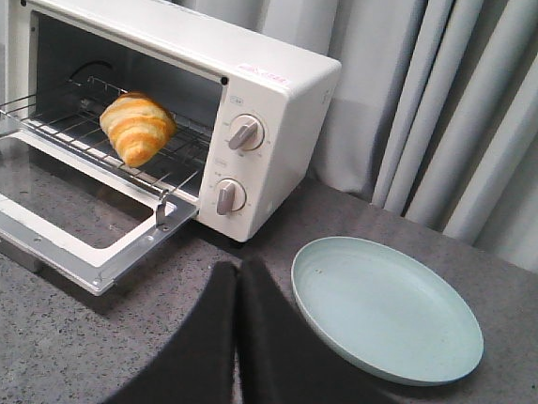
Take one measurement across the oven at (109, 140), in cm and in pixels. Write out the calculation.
Physical size ≈ 37.2 cm
Edges: (3, 103), (282, 200)
Size in pixels = √((282 − 3)² + (200 − 103)²) = 295 px
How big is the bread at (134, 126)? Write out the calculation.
Physical size ≈ 7.1 cm
Edges: (114, 147), (157, 104)
Size in pixels = √((157 − 114)² + (147 − 104)²) = 61 px
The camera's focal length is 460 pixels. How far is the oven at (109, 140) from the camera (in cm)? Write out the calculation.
Distance from the camera = focal length × physical size ÷ size in pixels = 460 × 37.2 ÷ 295 = 58.0 cm
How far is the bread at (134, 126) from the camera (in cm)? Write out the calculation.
Distance from the camera = focal length × physical size ÷ size in pixels = 460 × 7.1 ÷ 61 = 53.5 cm
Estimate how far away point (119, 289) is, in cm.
43.8
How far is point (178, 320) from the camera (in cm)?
42.4
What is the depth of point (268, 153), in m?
0.455
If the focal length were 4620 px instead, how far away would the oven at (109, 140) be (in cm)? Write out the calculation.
Distance from the camera = focal length × physical size ÷ size in pixels = 4620 × 37.2 ÷ 295 = 582.6 cm
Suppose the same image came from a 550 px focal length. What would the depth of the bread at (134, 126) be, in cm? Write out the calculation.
Distance from the camera = focal length × physical size ÷ size in pixels = 550 × 7.1 ÷ 61 = 64.0 cm
